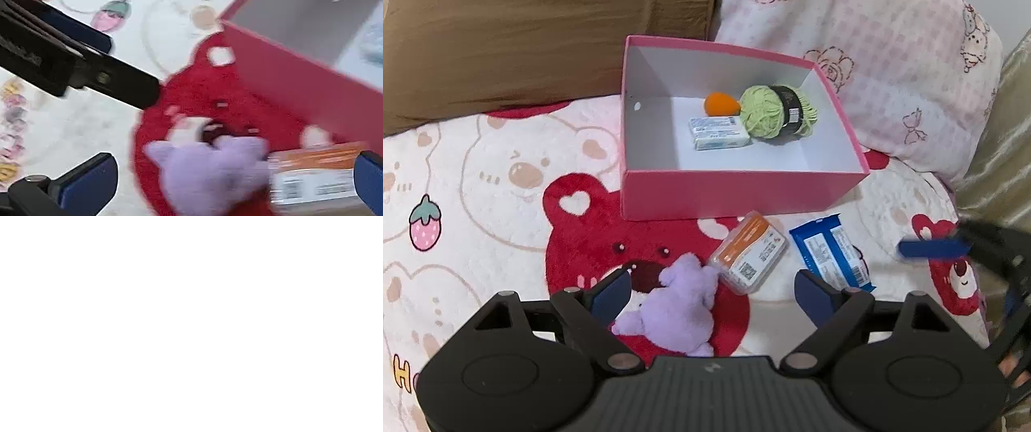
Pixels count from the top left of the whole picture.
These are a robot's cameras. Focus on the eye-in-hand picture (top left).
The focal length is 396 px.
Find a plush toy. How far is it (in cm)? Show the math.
Position in the image: (211, 179)
Opposite edges: (164, 195), (264, 158)
Apparent span = √((264 − 164)² + (195 − 158)²) = 107 px
Physical span ≈ 9.9 cm
Depth = focal length × physical span / apparent span = 396 × 9.9 / 107 = 36.6 cm
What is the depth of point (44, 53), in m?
0.155
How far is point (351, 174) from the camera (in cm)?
31.7
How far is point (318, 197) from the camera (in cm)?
31.1
